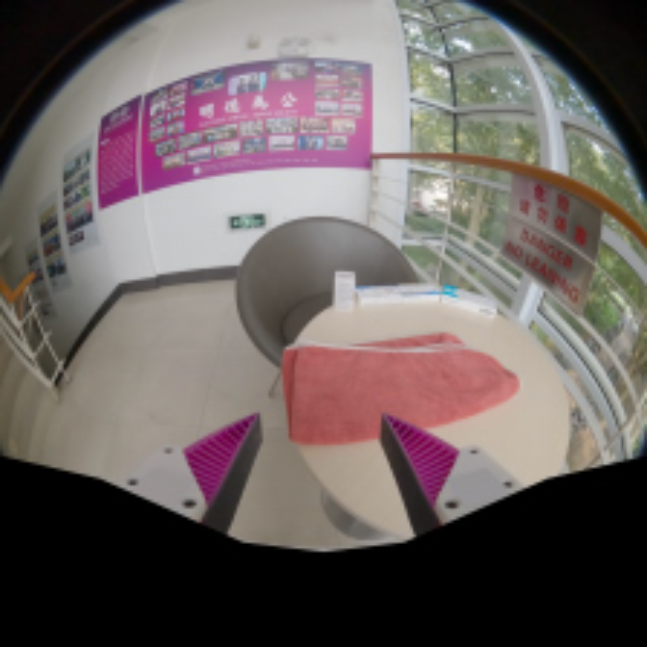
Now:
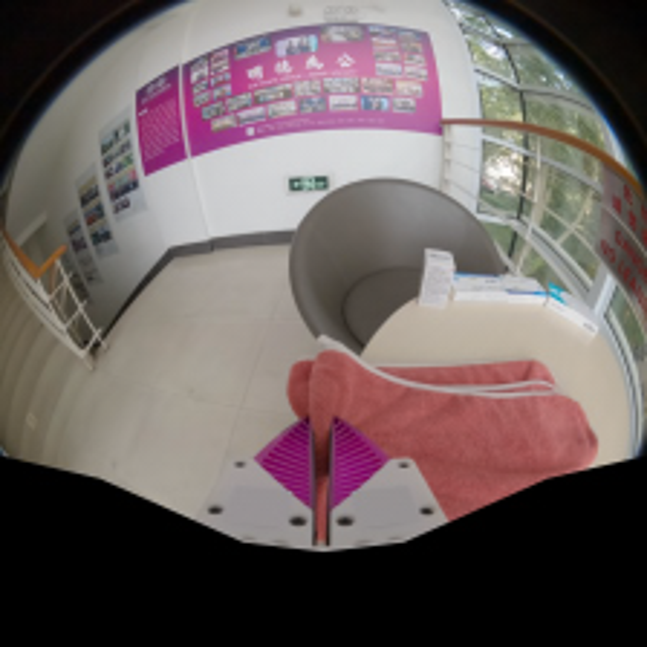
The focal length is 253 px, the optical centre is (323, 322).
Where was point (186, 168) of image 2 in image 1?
[137, 204]
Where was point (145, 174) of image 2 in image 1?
[100, 208]
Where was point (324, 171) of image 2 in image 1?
[262, 209]
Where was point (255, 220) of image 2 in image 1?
[198, 257]
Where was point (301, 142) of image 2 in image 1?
[242, 182]
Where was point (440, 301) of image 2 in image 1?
[348, 306]
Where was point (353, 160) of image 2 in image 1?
[288, 198]
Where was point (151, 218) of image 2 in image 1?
[103, 253]
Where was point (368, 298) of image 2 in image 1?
[302, 319]
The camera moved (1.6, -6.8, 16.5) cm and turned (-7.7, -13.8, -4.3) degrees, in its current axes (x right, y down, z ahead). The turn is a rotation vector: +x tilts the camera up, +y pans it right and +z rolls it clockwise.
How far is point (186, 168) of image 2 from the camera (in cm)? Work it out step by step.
Same point in image 1: (137, 204)
Lens distortion: too large to triangulate
Depth: about 180.6 cm
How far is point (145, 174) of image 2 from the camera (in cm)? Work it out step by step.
Same point in image 1: (100, 208)
Lens distortion: too large to triangulate
Depth: about 178.8 cm
